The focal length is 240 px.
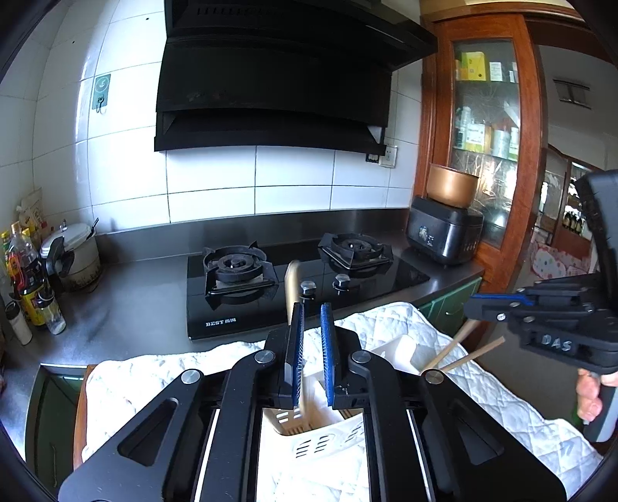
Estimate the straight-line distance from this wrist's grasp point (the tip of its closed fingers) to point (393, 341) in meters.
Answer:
0.19

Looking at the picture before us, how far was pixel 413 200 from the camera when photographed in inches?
36.49

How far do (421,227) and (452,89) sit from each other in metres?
0.77

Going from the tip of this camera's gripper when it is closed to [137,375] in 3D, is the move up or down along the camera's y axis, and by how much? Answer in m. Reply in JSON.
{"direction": "down", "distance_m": 0.188}

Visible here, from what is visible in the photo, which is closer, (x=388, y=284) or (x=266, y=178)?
(x=388, y=284)

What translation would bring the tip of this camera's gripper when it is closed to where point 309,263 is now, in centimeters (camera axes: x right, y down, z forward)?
(-0.7, 1.0, 67.8)

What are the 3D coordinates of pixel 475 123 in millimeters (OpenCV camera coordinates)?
(794, -611, 828)

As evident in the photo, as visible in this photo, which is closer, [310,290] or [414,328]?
[414,328]

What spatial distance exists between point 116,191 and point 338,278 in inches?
32.25

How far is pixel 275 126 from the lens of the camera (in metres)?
0.73

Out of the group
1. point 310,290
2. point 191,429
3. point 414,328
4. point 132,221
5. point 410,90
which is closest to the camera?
point 191,429

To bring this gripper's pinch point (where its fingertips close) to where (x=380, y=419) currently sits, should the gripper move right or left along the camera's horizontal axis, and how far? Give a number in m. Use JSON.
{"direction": "right", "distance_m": 0.019}

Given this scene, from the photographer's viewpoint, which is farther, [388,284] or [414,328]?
[388,284]

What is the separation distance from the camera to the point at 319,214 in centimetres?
98.8

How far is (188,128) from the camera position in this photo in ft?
2.02

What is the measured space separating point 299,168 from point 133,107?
688 millimetres

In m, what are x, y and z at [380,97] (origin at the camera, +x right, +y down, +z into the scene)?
(0.284, -0.629, 0.811)

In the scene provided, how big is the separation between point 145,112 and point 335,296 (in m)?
0.87

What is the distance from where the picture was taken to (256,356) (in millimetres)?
80

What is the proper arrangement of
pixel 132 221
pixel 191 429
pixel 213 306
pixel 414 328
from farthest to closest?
pixel 132 221
pixel 213 306
pixel 414 328
pixel 191 429

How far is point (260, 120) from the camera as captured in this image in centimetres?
70.5

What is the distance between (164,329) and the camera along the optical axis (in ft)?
1.47

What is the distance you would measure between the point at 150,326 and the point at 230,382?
0.54 metres

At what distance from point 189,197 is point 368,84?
81.6 centimetres

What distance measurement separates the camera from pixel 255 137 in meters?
0.71

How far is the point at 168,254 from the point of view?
0.77 metres

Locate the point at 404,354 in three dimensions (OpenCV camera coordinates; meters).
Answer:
(0.122, 0.137, 0.274)
